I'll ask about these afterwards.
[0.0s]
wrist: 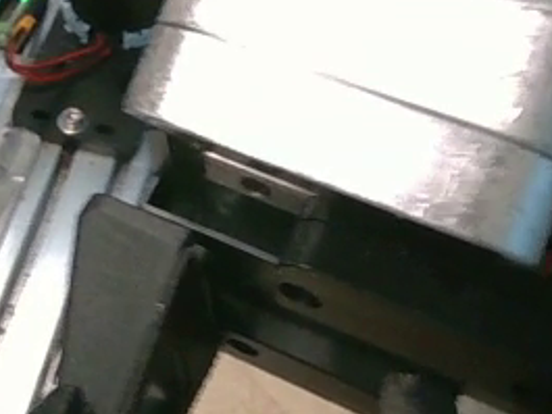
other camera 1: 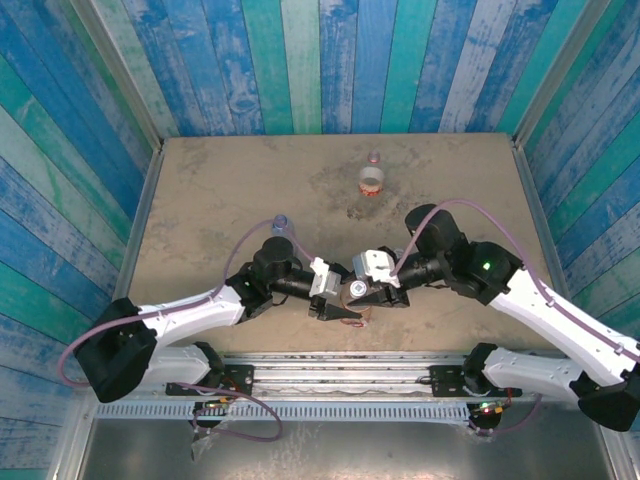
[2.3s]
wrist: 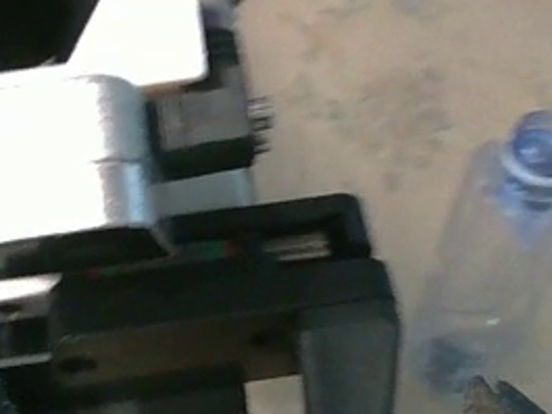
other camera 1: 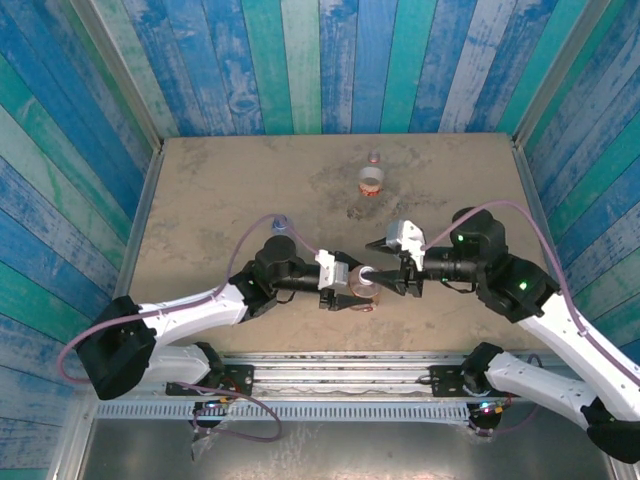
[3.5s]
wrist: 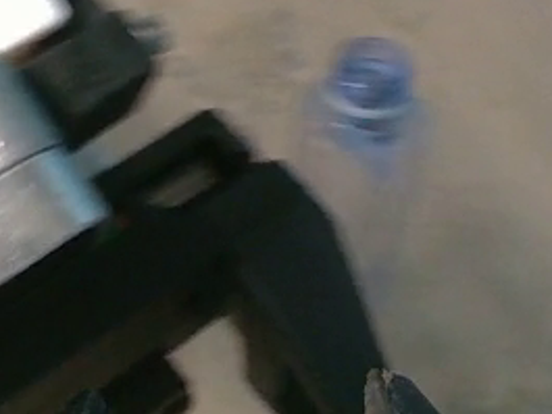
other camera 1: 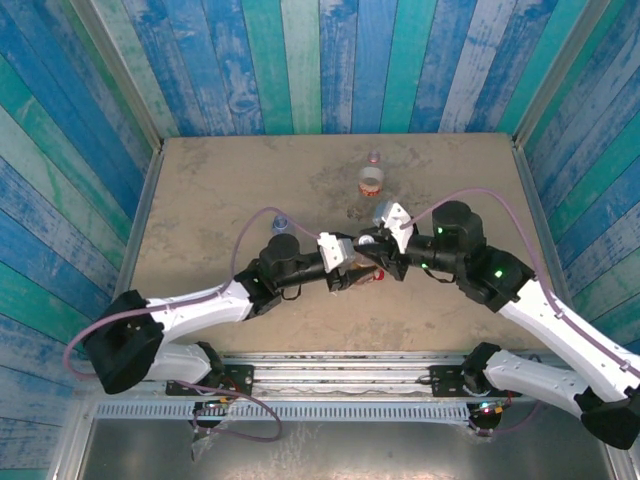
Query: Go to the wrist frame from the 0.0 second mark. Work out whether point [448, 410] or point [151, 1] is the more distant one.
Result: point [151, 1]
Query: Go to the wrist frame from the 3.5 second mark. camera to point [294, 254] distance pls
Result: approx. 5.6 inches
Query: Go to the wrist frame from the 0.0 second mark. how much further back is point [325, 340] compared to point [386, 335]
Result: approx. 1.1 inches
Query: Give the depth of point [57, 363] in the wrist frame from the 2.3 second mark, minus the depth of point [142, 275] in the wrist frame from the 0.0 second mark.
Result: 1.5 inches
